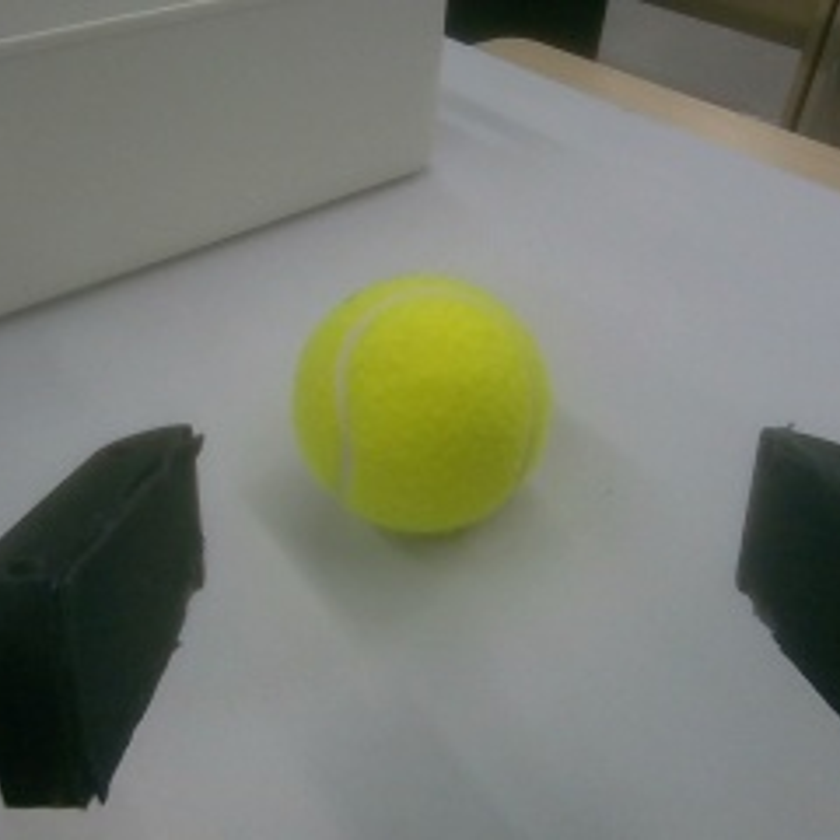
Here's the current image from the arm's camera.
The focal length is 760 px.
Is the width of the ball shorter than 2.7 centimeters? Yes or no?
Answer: No.
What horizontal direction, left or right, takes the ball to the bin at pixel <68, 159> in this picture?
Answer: left
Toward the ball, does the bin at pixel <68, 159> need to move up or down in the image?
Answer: down
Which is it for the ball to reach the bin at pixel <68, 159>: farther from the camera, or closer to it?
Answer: farther
